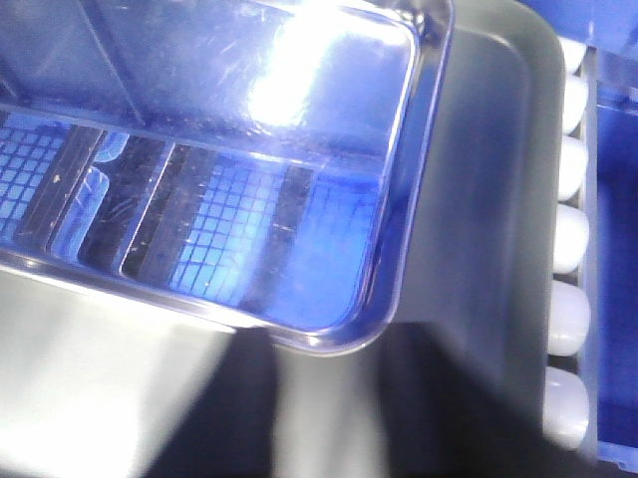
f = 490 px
Depth estimate for the point at (367, 121), please.
(A) 51.2 centimetres
(B) 24.4 centimetres
(C) 11.7 centimetres
Answer: B
How much is the distance from the point at (268, 257) to the point at (385, 191)?
(A) 7.1 centimetres
(B) 10.9 centimetres
Answer: A
Calculate the distance from the point at (327, 84) to the point at (590, 444).
(A) 29.6 centimetres
(B) 19.7 centimetres
Answer: B
How far into the scene is the point at (385, 191), counting from the camera?
(A) 28.6 centimetres
(B) 41.3 centimetres
(C) 19.7 centimetres
(D) 59.8 centimetres
Answer: C
I want to know how far the point at (515, 52) is from the point at (120, 21).
(A) 19.8 centimetres
(B) 13.2 centimetres
(C) 5.8 centimetres
(D) 8.8 centimetres
Answer: A
